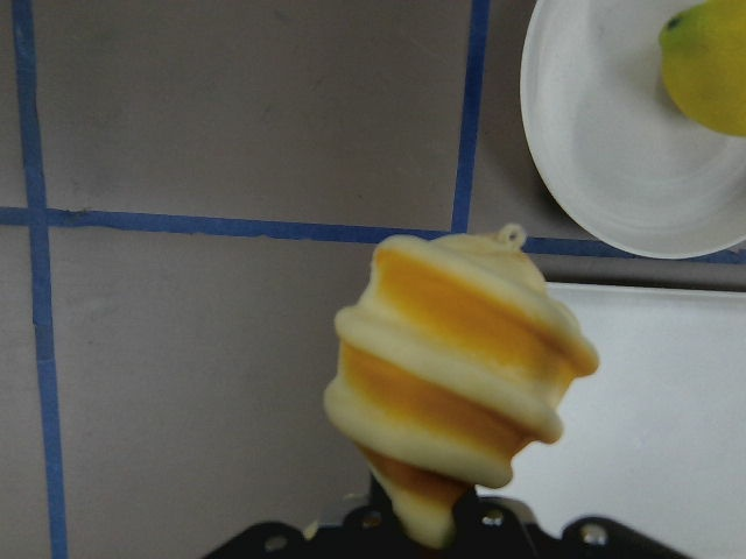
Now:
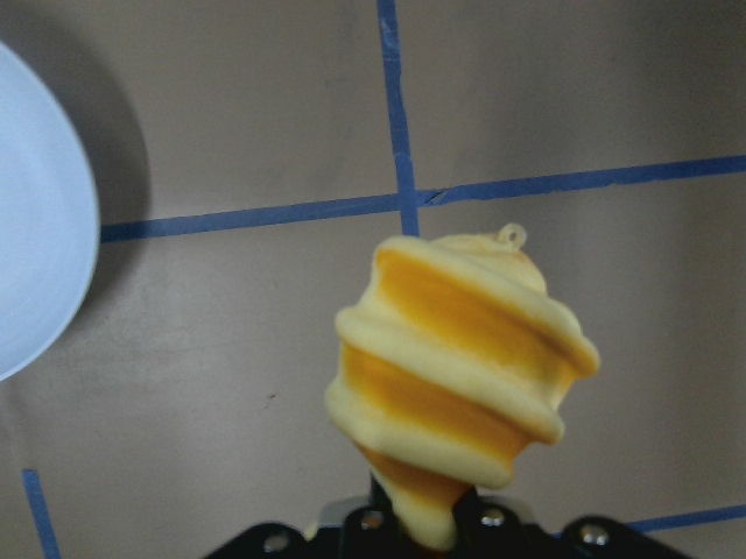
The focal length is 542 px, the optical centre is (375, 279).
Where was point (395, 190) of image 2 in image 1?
[24, 204]
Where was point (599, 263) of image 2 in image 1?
[244, 313]
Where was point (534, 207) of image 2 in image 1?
[175, 246]
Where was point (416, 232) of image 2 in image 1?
[46, 251]
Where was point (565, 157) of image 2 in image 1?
[211, 201]
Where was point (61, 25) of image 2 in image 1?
out of view
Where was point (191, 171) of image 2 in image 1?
out of view
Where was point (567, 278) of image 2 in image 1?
[208, 323]
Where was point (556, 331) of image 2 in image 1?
moved
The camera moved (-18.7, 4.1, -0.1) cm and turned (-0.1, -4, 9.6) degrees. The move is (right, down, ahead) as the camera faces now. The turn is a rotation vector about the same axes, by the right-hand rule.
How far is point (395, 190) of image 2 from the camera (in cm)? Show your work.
Match in image 1: (24, 204)
Lens distortion: small
Corrected for the turn = (24, 204) rotated by (0.1, 4, -9.6) degrees = (68, 260)
Disparity in x = 68 - 395 = -327 px
Pixels from centre = 68 - 375 = -307 px
Depth = (focal length * move right - pixels from centre * move ahead) / disparity = (542 * (-18.7) - (-307) * (-0.1)) / (-327) = (-10135.4 - 30.7) / (-327) = -10166.1 / (-327) = 31.1 cm
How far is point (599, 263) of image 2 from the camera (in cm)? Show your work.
Match in image 1: (244, 313)
Lens distortion: small
Corrected for the turn = (244, 313) rotated by (0.1, 4, -9.6) degrees = (291, 330)
Disparity in x = 291 - 599 = -308 px
Pixels from centre = 291 - 375 = -84 px
Depth = (focal length * move right - pixels from centre * move ahead) / disparity = (542 * (-18.7) - (-84) * (-0.1)) / (-308) = (-10135.4 - 8.4) / (-308) = -10143.8 / (-308) = 32.9 cm
